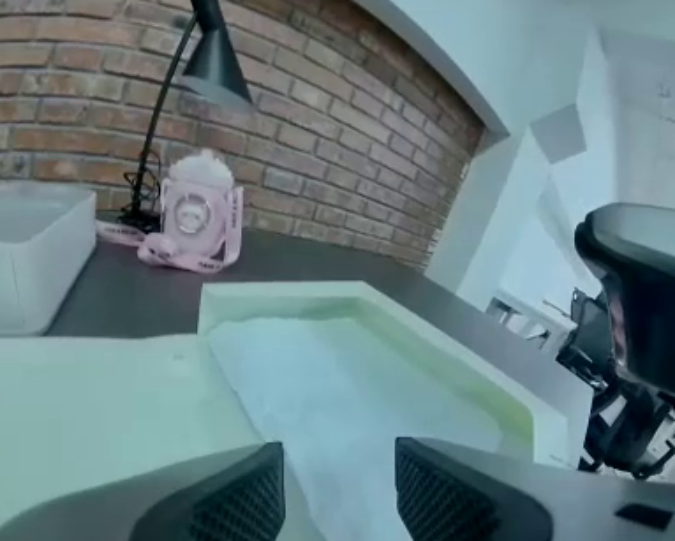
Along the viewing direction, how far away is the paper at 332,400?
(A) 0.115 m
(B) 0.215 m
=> B
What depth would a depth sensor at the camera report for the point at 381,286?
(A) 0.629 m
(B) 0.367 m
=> A
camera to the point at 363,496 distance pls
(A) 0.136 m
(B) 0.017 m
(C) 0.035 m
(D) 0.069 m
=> A
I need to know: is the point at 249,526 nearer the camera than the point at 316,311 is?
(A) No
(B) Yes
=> B
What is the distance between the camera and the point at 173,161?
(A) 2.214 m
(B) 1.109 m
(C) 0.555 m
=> C
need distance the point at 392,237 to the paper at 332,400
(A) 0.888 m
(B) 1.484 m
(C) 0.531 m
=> A
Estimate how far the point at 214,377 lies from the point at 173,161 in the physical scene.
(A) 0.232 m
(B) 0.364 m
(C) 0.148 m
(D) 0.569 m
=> D
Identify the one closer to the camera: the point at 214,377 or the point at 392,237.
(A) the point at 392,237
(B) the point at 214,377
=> B
